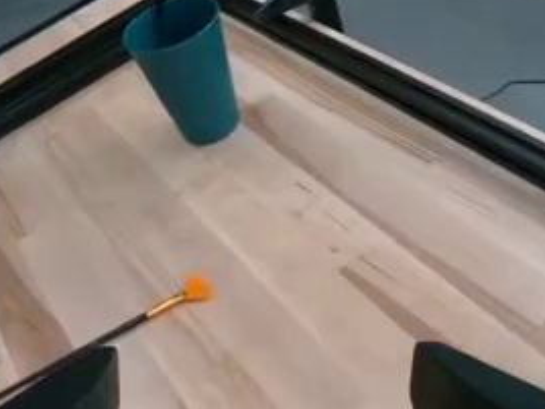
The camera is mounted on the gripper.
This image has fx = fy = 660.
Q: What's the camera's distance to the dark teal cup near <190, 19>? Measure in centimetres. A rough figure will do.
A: roughly 56 centimetres
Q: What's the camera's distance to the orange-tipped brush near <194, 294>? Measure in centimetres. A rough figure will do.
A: roughly 47 centimetres
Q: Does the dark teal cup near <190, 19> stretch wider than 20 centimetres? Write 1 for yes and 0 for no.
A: 0
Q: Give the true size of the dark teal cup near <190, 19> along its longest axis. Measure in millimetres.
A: roughly 121 millimetres
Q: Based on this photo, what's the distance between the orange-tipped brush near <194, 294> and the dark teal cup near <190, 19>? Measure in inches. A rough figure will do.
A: roughly 10 inches
